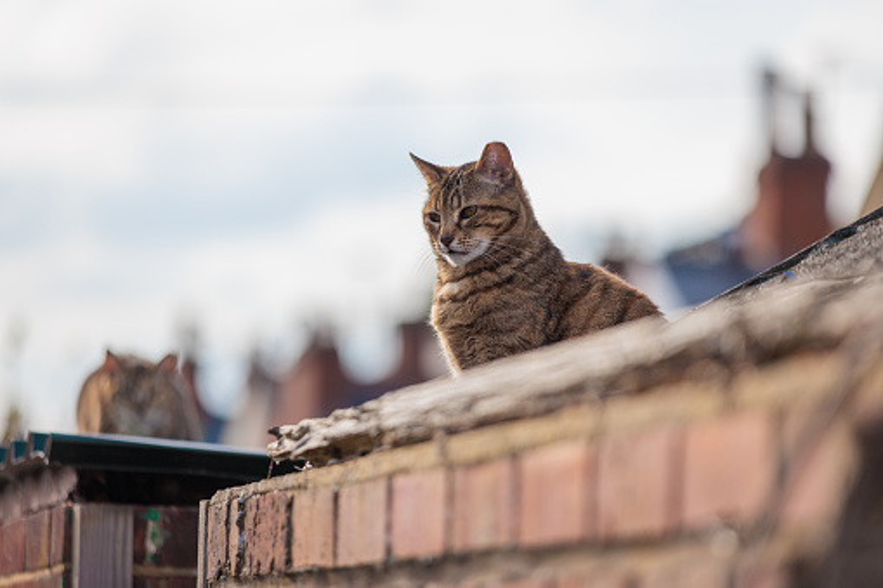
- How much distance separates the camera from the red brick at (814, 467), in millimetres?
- Its depth is about 1608mm.
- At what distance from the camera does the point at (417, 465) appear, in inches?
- Somewhere near 72.9in.
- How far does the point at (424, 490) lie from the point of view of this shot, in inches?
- 72.4in.
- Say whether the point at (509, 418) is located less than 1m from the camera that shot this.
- No
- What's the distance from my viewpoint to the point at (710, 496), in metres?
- Somewhere near 1.650m.
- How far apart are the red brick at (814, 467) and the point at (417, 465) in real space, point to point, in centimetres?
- Somewhere around 42.9cm.
